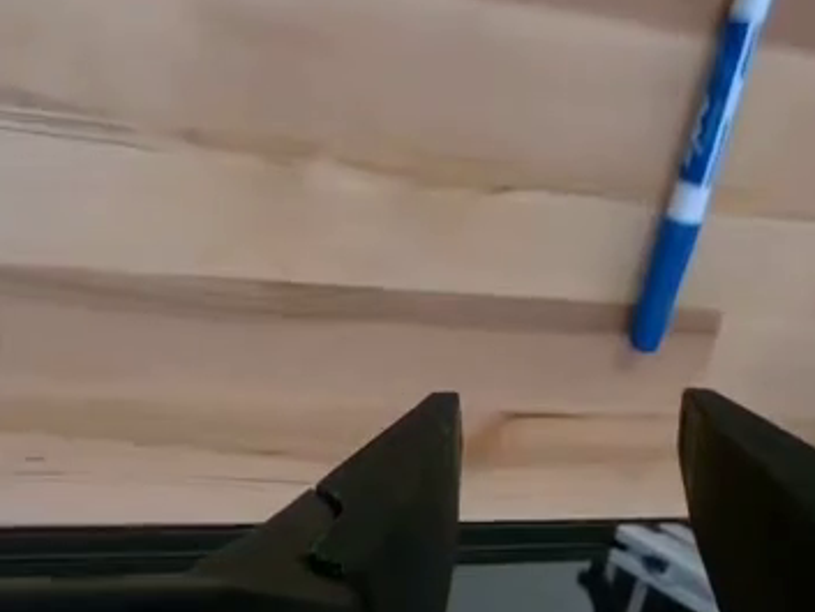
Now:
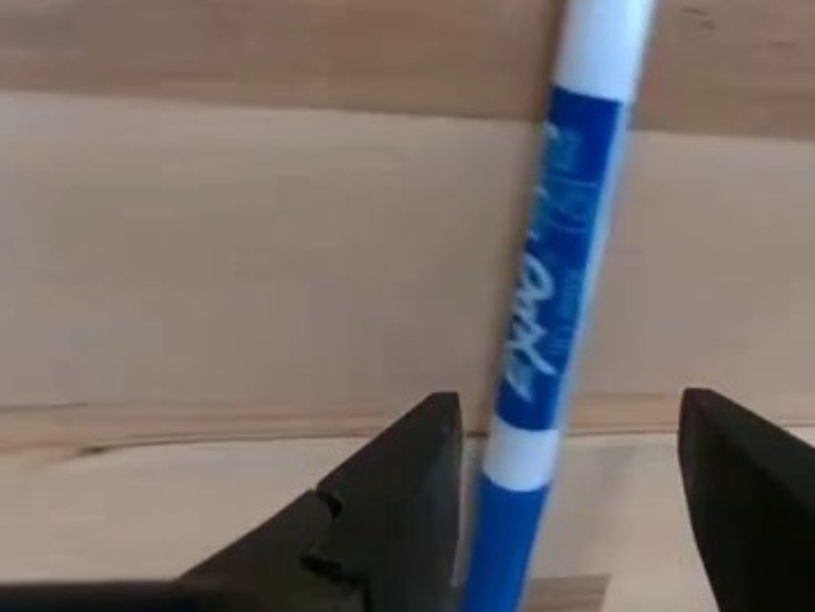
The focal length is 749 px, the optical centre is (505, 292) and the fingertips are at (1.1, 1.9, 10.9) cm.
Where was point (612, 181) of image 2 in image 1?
[743, 62]
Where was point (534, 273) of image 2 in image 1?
[712, 103]
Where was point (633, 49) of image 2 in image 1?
out of view
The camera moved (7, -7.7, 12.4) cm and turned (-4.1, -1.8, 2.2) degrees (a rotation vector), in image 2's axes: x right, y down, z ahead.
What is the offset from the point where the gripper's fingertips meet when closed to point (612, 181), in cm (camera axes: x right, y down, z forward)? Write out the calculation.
Match in image 1: (743, 62)
Lens distortion: small
Without the rotation = (743, 62) rotated by (4.1, 1.8, -2.2) degrees = (765, -11)
Shift in y = -11 − 181 = -192 px
Pixels from centre = -11 − 292 = -303 px
Depth = (focal length × move down − pixels from centre × move ahead) / shift = (749 × (-7.7) − (-303) × 12.4) / (-192) = (-5767.3 − (-3757.2)) / (-192) = -2010.1 / (-192) = 10.5 cm
Right of the camera = (x − centre x) × depth / focal length = (612 − 505) × 10.5 / 749 = 1.5 cm
Down from the camera = (y − centre y) × depth / focal length = (181 − 292) × 10.5 / 749 = -1.6 cm
From the fingertips = (right, down, depth) − fingertips = (1.5, -1.6, 10.5) − (1.1, 1.9, 10.9) = (0.4, -3.5, -0.4) cm
Between the fingers? no
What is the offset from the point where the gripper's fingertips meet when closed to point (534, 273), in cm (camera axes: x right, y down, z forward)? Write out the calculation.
Match in image 1: (712, 103)
Lens distortion: small
Without the rotation = (712, 103) rotated by (4.1, 1.8, -2.2) degrees = (734, 34)
Shift in y = 34 − 273 = -239 px
Pixels from centre = 34 − 292 = -258 px
Depth = (focal length × move down − pixels from centre × move ahead) / shift = (749 × (-7.7) − (-258) × 12.4) / (-239) = (-5767.3 − (-3199.2)) / (-239) = -2568.1 / (-239) = 10.7 cm
Right of the camera = (x − centre x) × depth / focal length = (534 − 505) × 10.7 / 749 = 0.4 cm
Down from the camera = (y − centre y) × depth / focal length = (273 − 292) × 10.7 / 749 = -0.3 cm
From the fingertips = (right, down, depth) − fingertips = (0.4, -0.3, 10.7) − (1.1, 1.9, 10.9) = (-0.7, -2.2, -0.2) cm
Between the fingers? no
